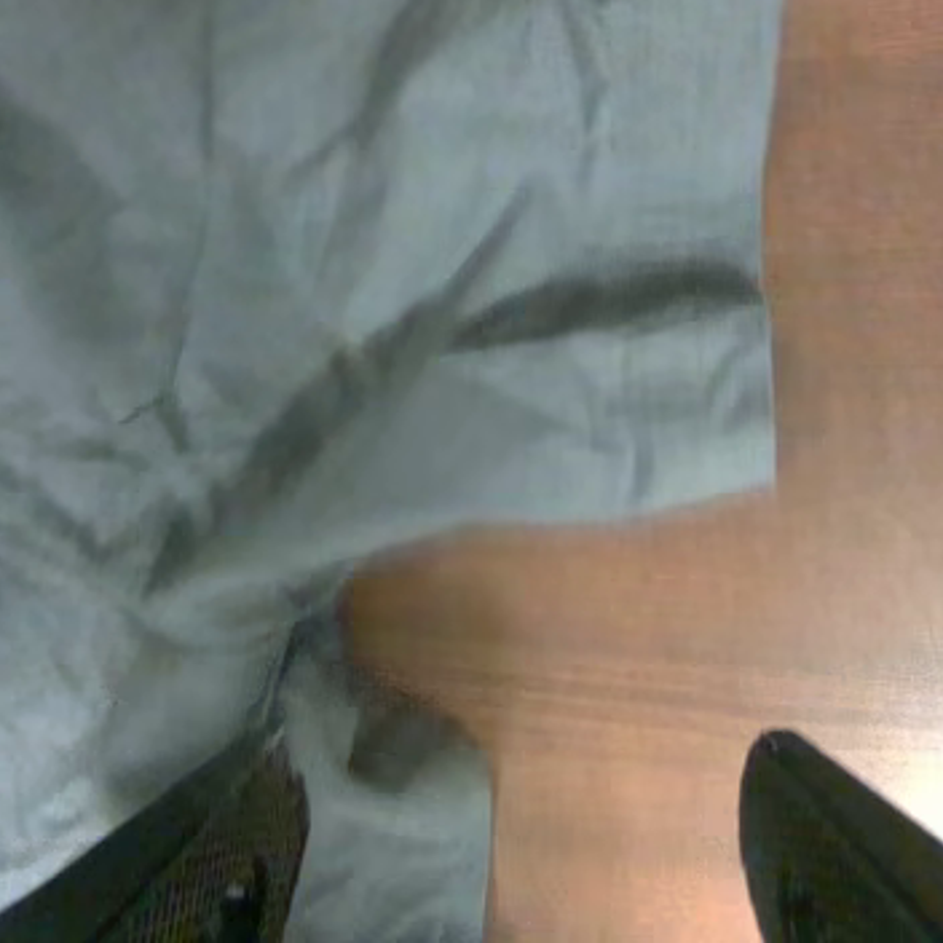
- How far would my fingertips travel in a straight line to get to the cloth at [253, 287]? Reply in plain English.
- It's 34.2cm.
